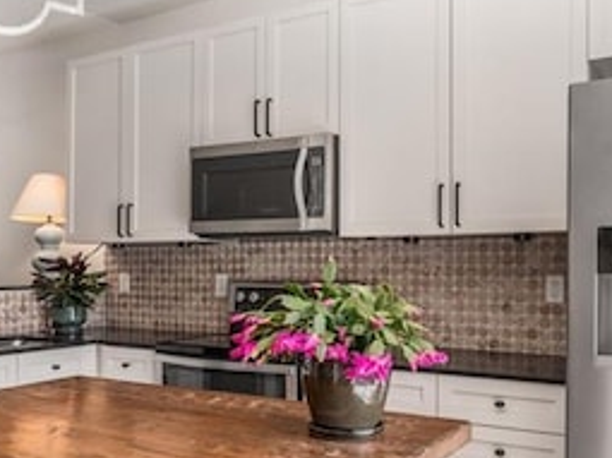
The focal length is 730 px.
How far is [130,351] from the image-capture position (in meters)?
3.54

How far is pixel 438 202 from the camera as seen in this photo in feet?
9.80

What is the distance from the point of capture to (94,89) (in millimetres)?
4033

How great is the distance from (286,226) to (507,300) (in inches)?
39.2

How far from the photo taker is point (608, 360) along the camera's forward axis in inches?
83.0

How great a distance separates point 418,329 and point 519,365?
4.85 feet

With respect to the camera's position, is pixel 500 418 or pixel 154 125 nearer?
pixel 500 418

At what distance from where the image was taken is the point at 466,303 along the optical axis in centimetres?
321

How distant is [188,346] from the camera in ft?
11.0

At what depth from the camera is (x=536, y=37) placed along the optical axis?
2.84 meters

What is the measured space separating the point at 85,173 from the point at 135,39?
2.82 feet

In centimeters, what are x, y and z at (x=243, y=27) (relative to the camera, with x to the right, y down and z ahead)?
(-30, -94, 354)

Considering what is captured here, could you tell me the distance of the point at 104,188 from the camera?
13.0 ft

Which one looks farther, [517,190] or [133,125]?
[133,125]

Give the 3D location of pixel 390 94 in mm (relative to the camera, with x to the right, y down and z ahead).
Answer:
(344, -549, 3134)

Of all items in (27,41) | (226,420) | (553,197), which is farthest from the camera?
(27,41)

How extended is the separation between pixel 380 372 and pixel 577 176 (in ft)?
3.77

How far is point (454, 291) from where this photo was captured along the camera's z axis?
3.25m

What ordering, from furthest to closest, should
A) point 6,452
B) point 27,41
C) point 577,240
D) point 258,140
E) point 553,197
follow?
1. point 27,41
2. point 258,140
3. point 553,197
4. point 577,240
5. point 6,452

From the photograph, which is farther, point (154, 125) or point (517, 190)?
point (154, 125)

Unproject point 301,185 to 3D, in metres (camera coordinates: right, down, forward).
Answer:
(-0.03, -0.18, 3.20)

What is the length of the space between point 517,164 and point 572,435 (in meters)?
1.09

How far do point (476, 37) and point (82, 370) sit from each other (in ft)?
7.75
